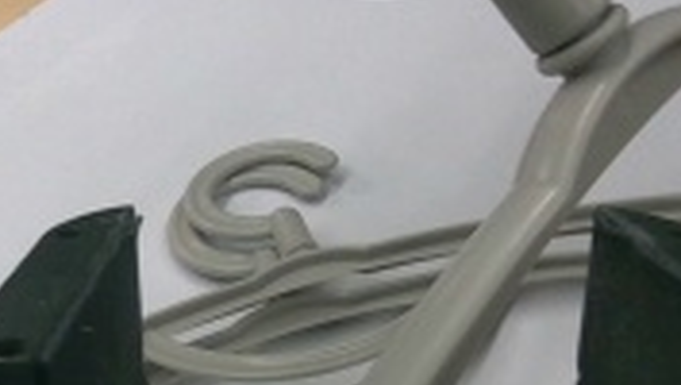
**Would you say the point at (567, 321) or the point at (255, 1) is farther from the camera?**
point at (255, 1)

**When you look at this photo, can you tell me which of the two, the point at (263, 375) or the point at (9, 336), is positioned farther away from the camera that took it?**
point at (263, 375)

**distance from camera to the point at (9, 325)? (in m) No need to be exact. Digits only.**
0.07

**The point at (290, 136): less than 0.5 m from camera? (Y/N)**
Y

**How far back from the lens is the point at (594, 128)? (in m) No need to be exact. Digits only.**
0.13

